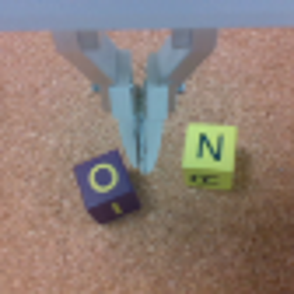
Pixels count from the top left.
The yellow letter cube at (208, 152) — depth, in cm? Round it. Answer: 25 centimeters
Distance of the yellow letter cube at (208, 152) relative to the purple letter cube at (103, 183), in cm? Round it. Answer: 8 centimeters
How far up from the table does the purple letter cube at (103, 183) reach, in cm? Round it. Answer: 3 centimeters
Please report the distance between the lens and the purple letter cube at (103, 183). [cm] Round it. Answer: 25 centimeters
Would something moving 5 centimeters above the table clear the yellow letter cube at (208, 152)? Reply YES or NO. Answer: YES
